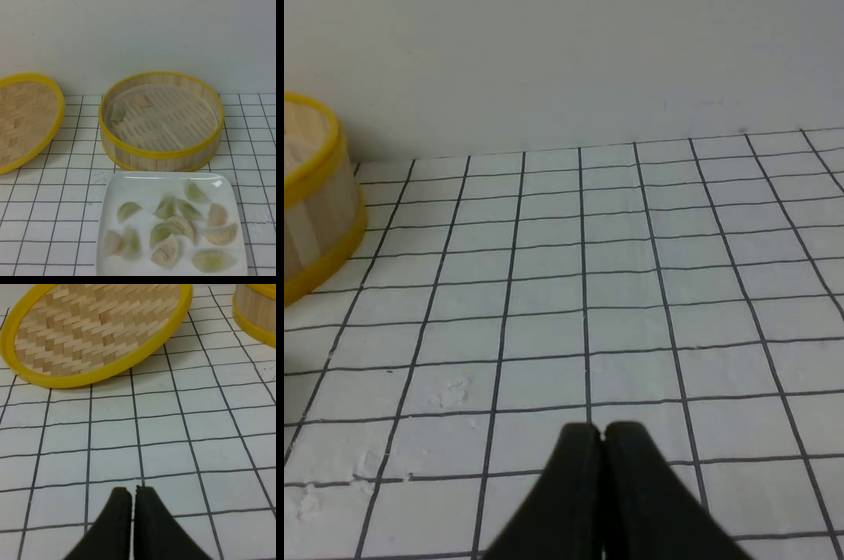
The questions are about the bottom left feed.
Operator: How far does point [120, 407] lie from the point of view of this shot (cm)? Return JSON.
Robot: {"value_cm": 36}
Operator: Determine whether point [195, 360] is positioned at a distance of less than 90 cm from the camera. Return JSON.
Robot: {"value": true}
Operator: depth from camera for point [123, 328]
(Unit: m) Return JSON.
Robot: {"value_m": 0.44}
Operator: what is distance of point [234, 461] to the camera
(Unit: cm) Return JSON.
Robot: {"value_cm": 30}
